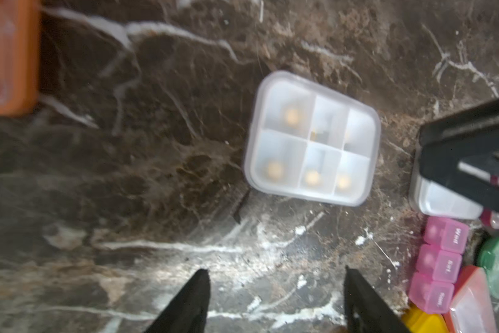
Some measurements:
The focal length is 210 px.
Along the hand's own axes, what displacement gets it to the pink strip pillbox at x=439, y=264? Right: 6.2 in, down: 3.1 in and forward: 2.9 in.
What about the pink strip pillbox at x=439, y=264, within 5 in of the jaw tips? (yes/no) No.
